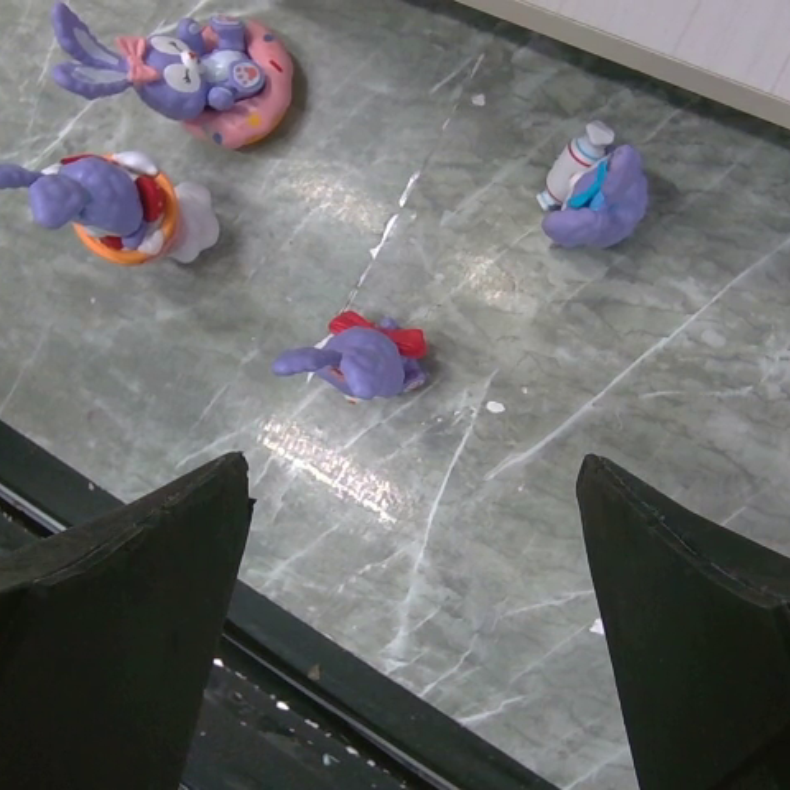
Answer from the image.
To line the gripper up with the purple rabbit-eared toy at (198, 69), it needs to move 10.2 cm left.
Along the gripper's pointing direction, the purple rabbit-eared toy at (198, 69) lies ahead of the fingertips by 21.0 cm.
